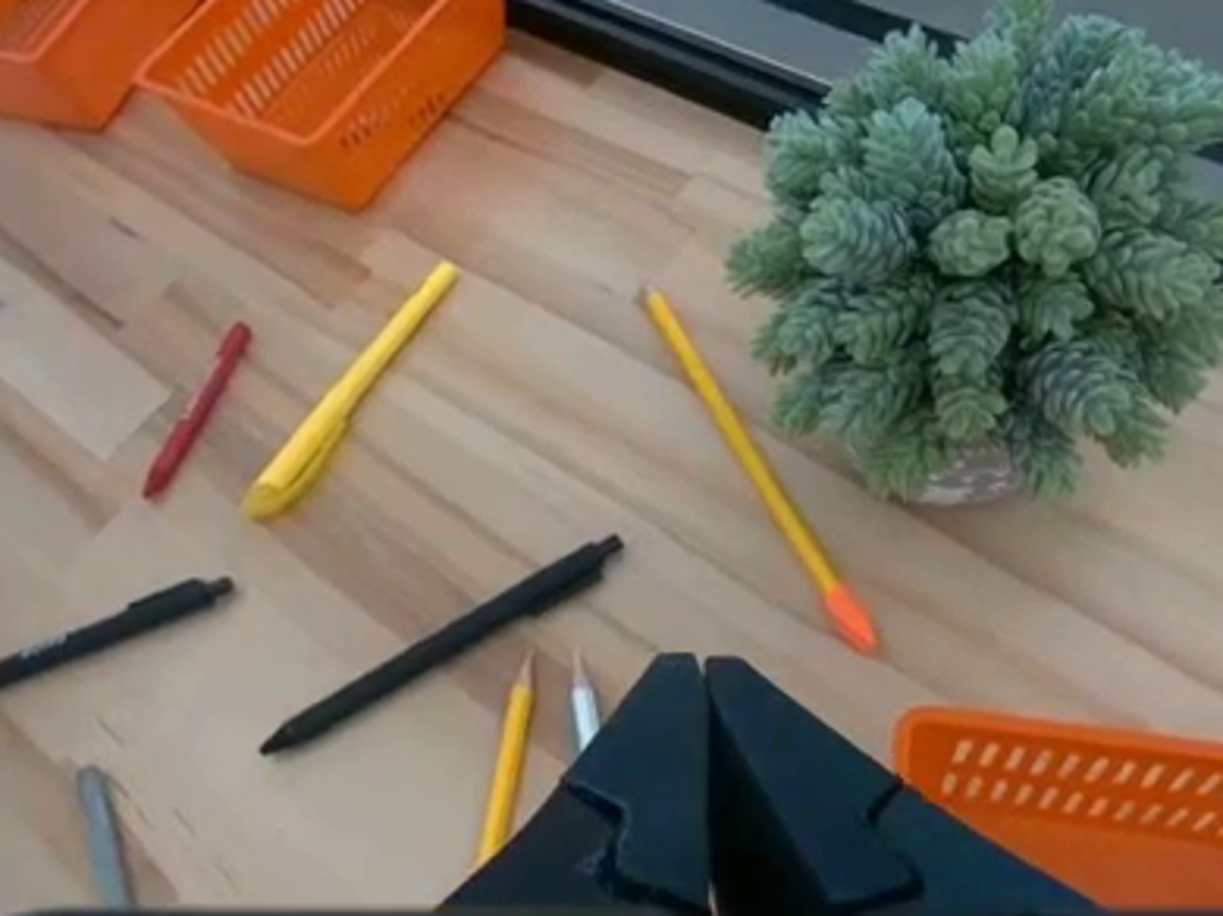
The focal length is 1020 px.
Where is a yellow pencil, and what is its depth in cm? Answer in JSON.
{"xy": [848, 613], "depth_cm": 34.3}
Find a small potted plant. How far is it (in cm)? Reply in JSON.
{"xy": [992, 246], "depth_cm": 25.1}
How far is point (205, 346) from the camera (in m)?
0.450
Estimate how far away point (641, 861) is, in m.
0.064
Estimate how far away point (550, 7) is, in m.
0.498
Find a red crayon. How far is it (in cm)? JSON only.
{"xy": [199, 409], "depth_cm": 42.7}
